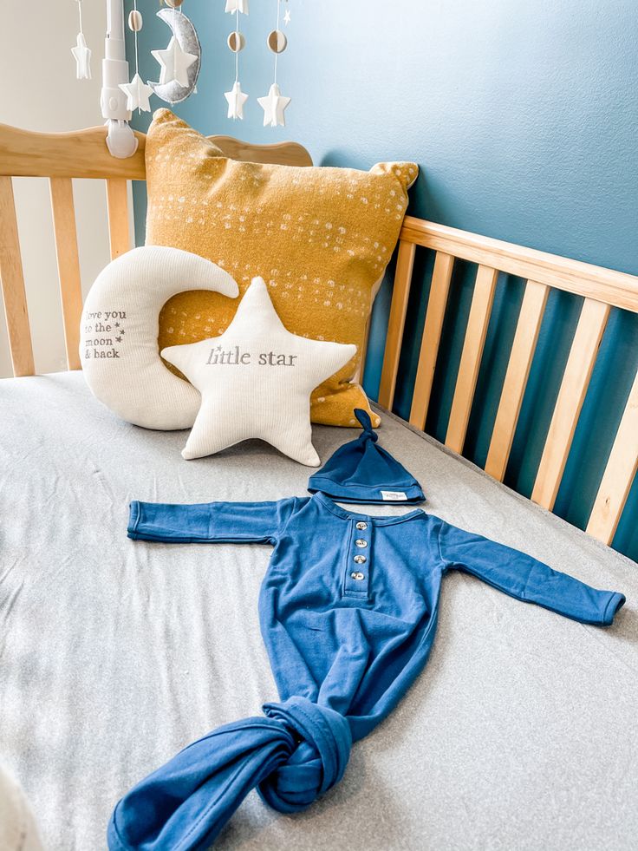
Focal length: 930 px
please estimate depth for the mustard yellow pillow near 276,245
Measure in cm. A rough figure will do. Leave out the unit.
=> 141
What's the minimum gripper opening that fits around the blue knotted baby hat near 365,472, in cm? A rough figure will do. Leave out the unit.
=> 14
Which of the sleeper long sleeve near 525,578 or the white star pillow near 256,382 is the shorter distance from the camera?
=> sleeper long sleeve
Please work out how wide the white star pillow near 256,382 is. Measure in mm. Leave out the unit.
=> 268
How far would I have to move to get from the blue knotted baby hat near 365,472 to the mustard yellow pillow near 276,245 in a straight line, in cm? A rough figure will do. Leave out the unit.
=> 37
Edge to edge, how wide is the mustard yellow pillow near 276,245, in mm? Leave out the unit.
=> 421
